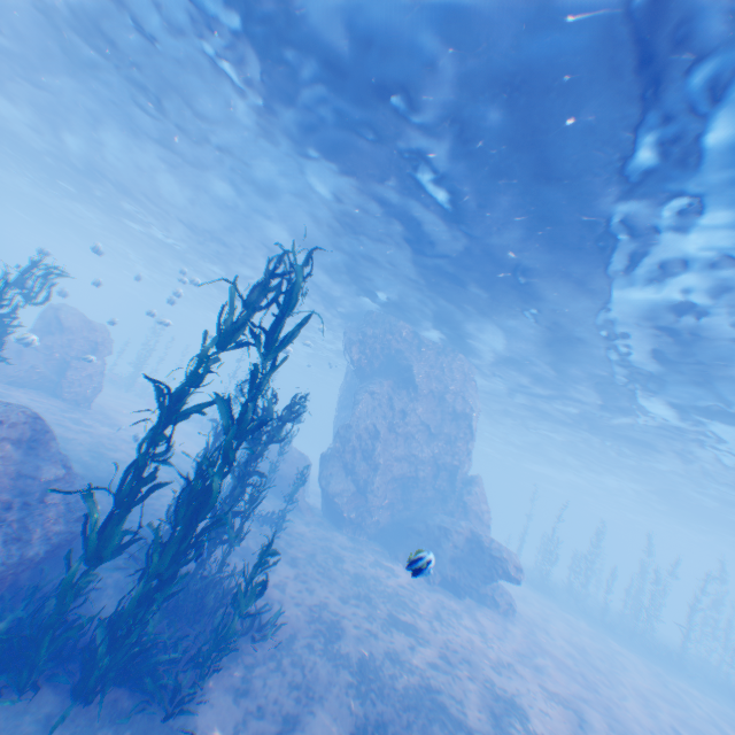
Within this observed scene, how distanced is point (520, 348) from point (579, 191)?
1122 cm

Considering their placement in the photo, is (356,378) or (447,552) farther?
(356,378)

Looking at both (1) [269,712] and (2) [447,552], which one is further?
(2) [447,552]

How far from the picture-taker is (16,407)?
9141 millimetres

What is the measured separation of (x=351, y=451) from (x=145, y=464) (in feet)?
48.1

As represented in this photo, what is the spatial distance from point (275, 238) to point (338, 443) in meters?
12.0

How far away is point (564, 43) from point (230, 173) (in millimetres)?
13759

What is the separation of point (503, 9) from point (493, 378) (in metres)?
22.0

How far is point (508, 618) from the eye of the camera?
17.9 metres

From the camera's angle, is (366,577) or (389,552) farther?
(389,552)

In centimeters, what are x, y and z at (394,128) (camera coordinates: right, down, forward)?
(75, -666, 1022)

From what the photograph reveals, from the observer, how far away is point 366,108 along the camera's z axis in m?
10.0

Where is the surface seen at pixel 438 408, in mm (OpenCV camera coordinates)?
(4453, 2571, 23172)

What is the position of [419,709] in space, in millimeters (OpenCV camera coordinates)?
(1163, 7605, 8180)

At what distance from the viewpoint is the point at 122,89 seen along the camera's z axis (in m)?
14.0

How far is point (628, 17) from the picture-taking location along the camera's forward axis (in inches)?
242

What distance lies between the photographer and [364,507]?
20.2 metres

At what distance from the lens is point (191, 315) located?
68250 mm

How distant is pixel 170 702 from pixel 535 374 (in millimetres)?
21622

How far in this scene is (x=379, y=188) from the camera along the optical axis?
1284cm

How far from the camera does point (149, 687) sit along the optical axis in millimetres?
6578

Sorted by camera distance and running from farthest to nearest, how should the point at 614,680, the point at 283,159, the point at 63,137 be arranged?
the point at 63,137 → the point at 614,680 → the point at 283,159

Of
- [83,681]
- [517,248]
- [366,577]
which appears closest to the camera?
[83,681]
